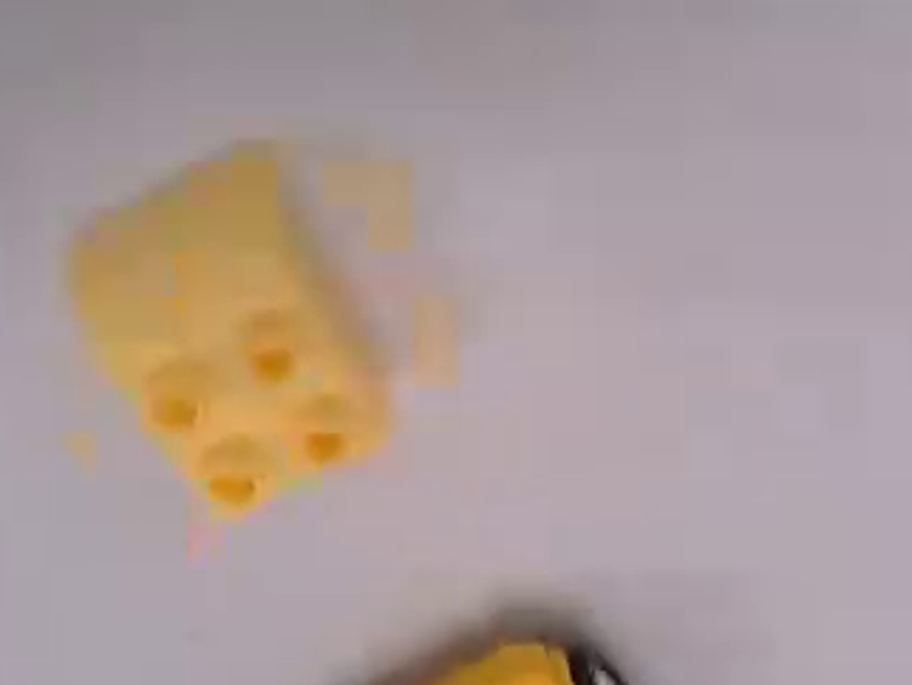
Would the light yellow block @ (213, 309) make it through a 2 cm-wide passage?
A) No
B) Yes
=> A)
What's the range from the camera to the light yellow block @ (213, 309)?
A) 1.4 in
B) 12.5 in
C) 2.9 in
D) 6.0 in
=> D)
